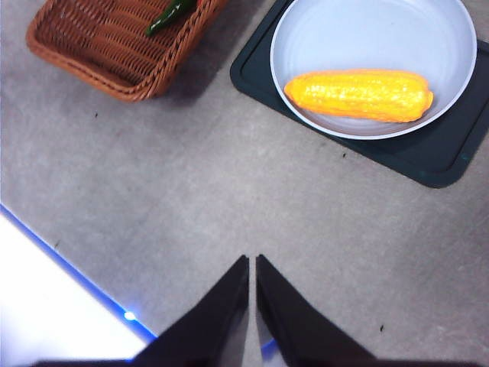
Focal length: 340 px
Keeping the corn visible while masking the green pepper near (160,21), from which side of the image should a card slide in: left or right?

left

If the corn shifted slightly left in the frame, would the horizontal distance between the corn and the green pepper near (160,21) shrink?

yes

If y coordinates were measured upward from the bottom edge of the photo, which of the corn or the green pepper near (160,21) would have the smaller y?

the corn

